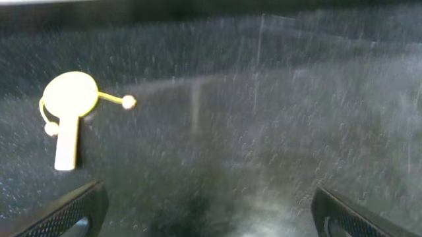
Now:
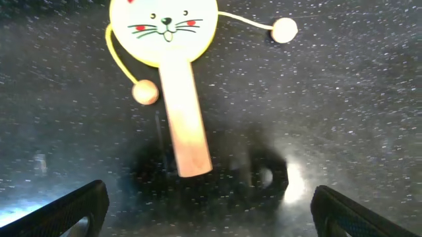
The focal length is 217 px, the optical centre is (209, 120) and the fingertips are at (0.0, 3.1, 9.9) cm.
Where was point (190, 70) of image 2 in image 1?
[78, 120]
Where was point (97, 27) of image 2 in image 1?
[35, 103]
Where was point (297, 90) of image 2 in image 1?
[136, 130]
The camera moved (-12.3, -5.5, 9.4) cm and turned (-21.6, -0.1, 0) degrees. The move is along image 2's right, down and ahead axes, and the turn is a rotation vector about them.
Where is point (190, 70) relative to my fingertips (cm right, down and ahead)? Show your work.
In image 1: (78, 120)
Lens distortion: small
Corrected for the turn = (78, 120) rotated by (21.6, 0.1, 0) degrees = (69, 34)
Disparity in x = 69 - 190 = -121 px
Pixels from centre = 69 - 209 = -140 px
Depth = (focal length · move right - pixels from centre · move ahead) / disparity = (217 · (-12.3) - (-140) · 9.4) / (-121) = (-2669.1 - (-1316)) / (-121) = -1353.1 / (-121) = 11.2 cm
Right of the camera = (x - centre x) · depth / focal length = (190 - 209) · 11.2 / 217 = -1.0 cm
Down from the camera = (y - centre y) · depth / focal length = (70 - 120) · 11.2 / 217 = -2.6 cm
From the fingertips = (right, down, depth) - fingertips = (-1.0, -2.6, 11.2) - (0.0, 3.1, 9.9) = (-1.0, -5.7, 1.3) cm
Between the fingers? no
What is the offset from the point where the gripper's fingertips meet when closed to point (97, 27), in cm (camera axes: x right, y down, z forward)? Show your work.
In image 1: (35, 103)
Lens distortion: small
Corrected for the turn = (35, 103) rotated by (21.6, 0.1, 0) degrees = (17, 14)
Disparity in x = 17 - 97 = -80 px
Pixels from centre = 17 - 209 = -192 px
Depth = (focal length · move right - pixels from centre · move ahead) / disparity = (217 · (-12.3) - (-192) · 9.4) / (-80) = (-2669.1 - (-1804.8)) / (-80) = -864.3 / (-80) = 10.8 cm
Right of the camera = (x - centre x) · depth / focal length = (97 - 209) · 10.8 / 217 = -5.6 cm
Down from the camera = (y - centre y) · depth / focal length = (27 - 120) · 10.8 / 217 = -4.6 cm
From the fingertips = (right, down, depth) - fingertips = (-5.6, -4.6, 10.8) - (0.0, 3.1, 9.9) = (-5.6, -7.7, 0.9) cm
Between the fingers? no
